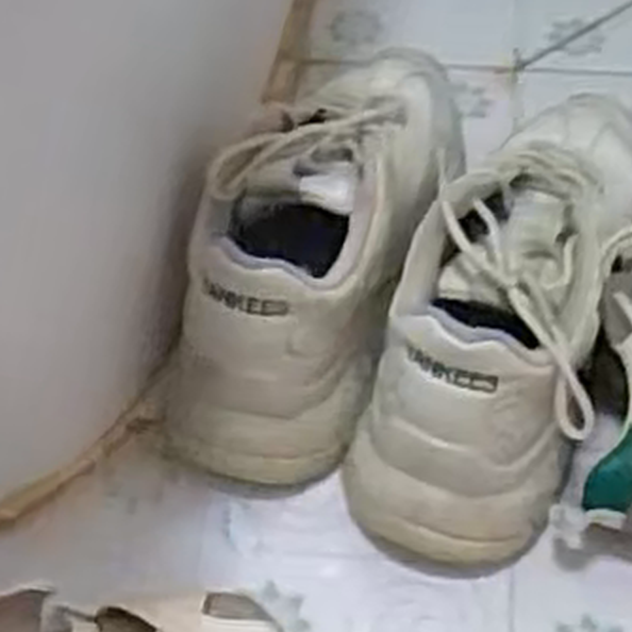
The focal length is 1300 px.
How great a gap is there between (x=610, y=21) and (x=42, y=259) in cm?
42.2

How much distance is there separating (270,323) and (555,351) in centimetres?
13.0

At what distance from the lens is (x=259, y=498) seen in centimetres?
65.0

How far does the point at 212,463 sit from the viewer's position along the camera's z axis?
0.646 m

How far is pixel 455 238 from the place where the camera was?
63.1cm

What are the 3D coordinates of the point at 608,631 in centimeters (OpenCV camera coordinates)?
(13.3, 14.3, 59.8)

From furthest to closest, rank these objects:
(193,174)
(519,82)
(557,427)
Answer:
(519,82)
(193,174)
(557,427)

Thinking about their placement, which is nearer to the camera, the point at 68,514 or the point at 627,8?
the point at 68,514

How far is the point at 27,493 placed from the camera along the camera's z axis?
2.168 feet

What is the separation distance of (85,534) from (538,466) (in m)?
0.223

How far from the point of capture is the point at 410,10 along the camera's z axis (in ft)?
2.955

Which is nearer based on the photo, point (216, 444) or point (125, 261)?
point (216, 444)

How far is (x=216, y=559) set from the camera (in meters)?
0.635

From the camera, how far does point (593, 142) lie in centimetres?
70.7

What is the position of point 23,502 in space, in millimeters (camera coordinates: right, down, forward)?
(-147, 94, 658)

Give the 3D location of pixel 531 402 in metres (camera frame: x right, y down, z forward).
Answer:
(0.096, 0.039, 0.584)

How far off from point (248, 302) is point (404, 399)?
84mm

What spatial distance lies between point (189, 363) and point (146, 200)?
0.114 m

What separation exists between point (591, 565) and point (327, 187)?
0.726 ft

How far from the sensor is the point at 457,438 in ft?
1.903

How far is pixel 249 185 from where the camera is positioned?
25.22 inches

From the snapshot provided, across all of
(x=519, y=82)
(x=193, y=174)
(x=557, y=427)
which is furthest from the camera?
(x=519, y=82)

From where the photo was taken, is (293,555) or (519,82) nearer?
(293,555)
